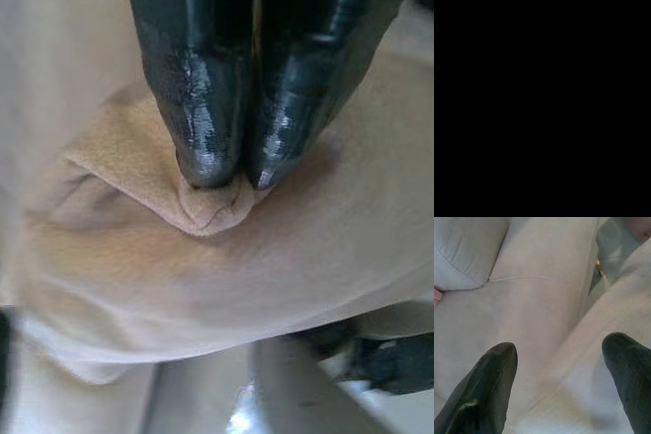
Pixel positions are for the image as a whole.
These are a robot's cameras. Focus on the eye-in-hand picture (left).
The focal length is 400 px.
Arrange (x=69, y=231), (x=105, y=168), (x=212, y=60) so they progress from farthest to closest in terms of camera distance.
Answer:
1. (x=69, y=231)
2. (x=105, y=168)
3. (x=212, y=60)

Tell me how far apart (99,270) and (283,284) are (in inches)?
2.21

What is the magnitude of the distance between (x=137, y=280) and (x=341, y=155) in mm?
67

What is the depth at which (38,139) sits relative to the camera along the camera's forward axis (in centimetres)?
45.3

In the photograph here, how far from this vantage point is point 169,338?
149 mm

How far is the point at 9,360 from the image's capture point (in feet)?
0.655

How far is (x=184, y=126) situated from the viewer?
0.067 m

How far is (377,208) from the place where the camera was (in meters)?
0.113

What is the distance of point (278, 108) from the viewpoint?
6.5 cm

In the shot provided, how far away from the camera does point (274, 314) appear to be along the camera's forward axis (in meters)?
0.129

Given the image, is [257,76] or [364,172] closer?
[257,76]

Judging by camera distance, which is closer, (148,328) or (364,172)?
(364,172)

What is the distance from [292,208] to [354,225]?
0.020 metres

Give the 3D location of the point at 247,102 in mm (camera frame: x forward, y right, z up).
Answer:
(65, 5, 18)

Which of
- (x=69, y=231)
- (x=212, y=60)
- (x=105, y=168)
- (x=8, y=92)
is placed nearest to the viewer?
(x=212, y=60)

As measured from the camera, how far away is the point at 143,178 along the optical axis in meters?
0.093

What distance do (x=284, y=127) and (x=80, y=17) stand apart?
0.375 m

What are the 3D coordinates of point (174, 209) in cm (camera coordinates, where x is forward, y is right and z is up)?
(9.2, -1.0, 0.2)

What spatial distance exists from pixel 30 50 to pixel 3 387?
352 millimetres

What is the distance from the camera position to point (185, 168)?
78 mm

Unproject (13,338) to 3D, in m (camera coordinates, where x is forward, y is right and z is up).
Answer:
(0.202, -0.105, -0.063)

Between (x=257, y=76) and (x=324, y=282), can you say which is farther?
(x=324, y=282)
